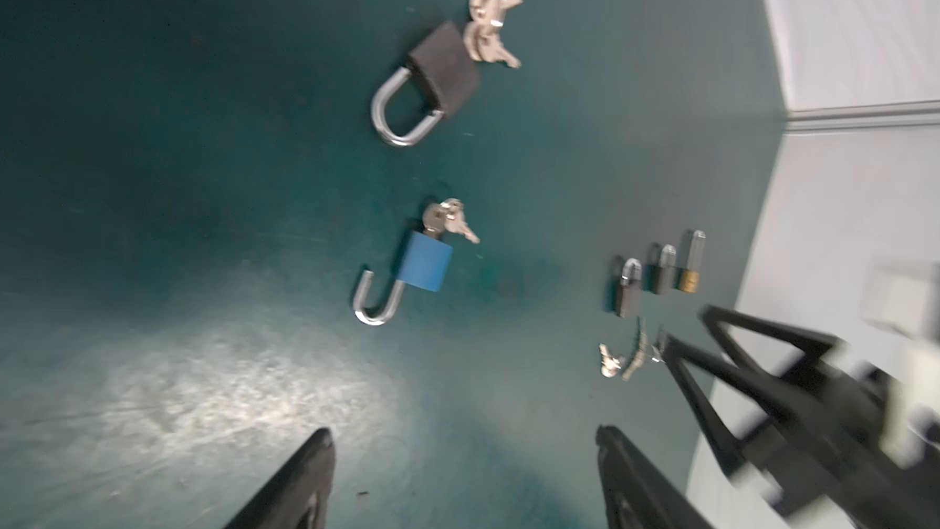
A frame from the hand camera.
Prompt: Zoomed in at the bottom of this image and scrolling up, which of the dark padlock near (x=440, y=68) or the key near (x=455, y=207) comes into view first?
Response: the key

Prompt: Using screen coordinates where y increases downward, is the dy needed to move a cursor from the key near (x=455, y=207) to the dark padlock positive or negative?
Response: negative

